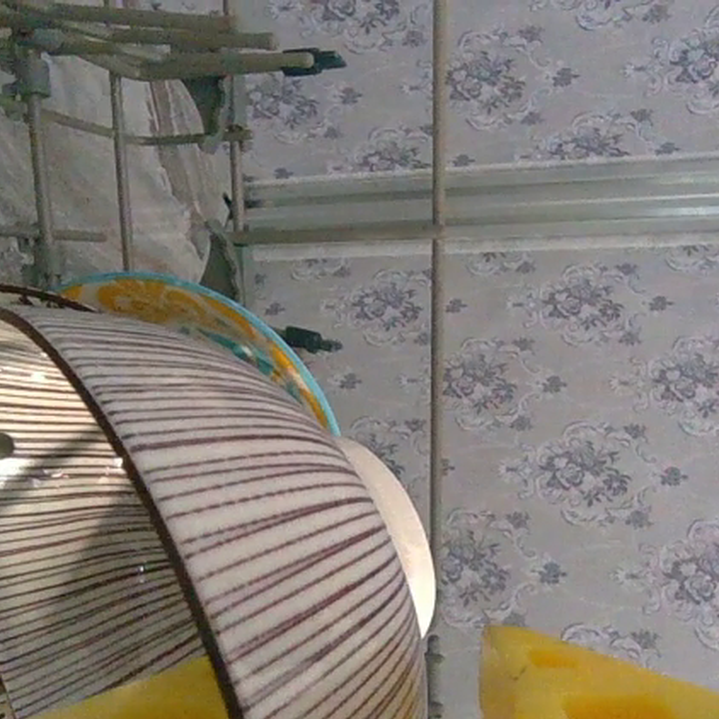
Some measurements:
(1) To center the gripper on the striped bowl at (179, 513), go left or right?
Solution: left
